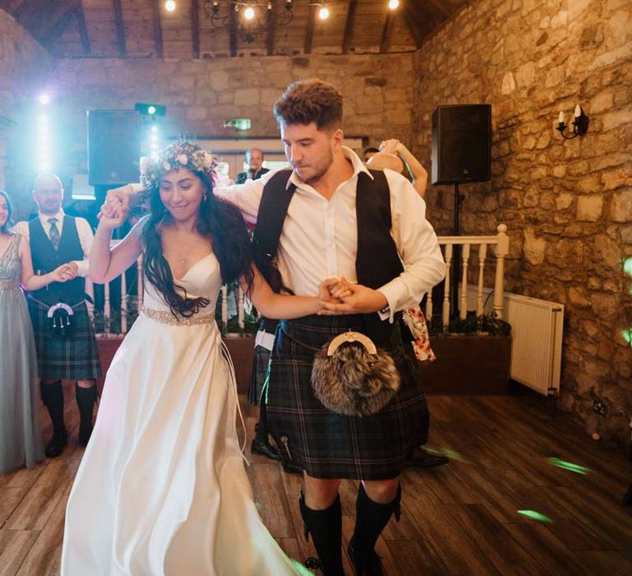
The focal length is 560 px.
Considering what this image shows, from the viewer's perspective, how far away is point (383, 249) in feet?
5.59

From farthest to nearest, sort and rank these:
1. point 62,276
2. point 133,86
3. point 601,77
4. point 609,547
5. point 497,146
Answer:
point 133,86
point 497,146
point 601,77
point 62,276
point 609,547

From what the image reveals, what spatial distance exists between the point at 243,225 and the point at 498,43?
436 centimetres

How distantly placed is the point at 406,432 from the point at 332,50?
6.99 m

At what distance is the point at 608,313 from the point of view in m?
3.52

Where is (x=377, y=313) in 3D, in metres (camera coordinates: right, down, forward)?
(0.19, 0.08, 1.70)

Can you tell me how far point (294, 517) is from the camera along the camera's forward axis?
2.49 m

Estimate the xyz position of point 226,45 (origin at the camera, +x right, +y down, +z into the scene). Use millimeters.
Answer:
(-1212, -3291, 7559)

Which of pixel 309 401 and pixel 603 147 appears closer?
pixel 309 401

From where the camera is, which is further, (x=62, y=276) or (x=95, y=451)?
(x=62, y=276)

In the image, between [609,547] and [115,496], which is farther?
[609,547]

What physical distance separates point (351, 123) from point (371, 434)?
6.66 metres

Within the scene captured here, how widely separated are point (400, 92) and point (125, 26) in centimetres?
377

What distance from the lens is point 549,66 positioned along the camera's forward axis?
14.0 feet

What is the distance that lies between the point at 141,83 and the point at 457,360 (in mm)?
5828

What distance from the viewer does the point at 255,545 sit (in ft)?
5.37

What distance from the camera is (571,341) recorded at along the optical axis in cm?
393

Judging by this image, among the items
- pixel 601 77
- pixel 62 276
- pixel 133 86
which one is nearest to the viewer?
pixel 62 276

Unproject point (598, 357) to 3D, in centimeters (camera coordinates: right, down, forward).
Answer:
(184, 45, 362)

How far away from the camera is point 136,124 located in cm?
613

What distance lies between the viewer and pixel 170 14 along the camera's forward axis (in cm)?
718

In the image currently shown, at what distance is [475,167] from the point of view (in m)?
5.18

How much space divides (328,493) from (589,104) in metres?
3.21
